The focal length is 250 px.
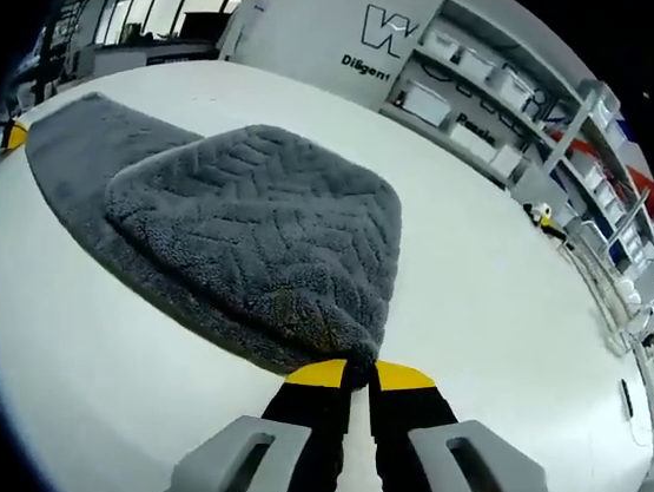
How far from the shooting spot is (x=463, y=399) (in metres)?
0.125

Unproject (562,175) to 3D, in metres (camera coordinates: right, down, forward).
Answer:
(2.726, -0.858, 1.856)

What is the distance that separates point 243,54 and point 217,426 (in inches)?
117.60

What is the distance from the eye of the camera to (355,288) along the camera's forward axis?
124 millimetres

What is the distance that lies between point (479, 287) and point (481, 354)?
0.089 metres

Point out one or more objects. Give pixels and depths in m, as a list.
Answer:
- towel (258, 224): 0.137 m

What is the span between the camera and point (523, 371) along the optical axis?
158 millimetres

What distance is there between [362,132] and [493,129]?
7.749ft

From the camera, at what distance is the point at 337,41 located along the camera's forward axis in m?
1.863

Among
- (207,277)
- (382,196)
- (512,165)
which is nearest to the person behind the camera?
(207,277)

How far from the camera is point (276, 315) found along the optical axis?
106 millimetres

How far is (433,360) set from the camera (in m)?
0.144

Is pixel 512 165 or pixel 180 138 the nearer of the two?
pixel 180 138

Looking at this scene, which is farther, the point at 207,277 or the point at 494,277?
the point at 494,277

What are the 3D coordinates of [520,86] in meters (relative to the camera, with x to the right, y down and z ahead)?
(1.446, -1.261, 1.194)

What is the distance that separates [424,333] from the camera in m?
0.160

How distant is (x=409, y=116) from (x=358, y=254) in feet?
6.579

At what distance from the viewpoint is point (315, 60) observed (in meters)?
2.027
